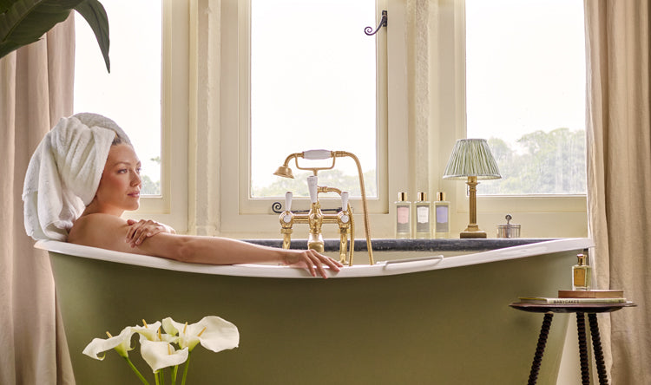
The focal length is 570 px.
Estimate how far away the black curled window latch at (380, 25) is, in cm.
260.4
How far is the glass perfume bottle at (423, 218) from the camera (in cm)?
238.7
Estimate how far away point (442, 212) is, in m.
2.389
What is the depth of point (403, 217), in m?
2.393
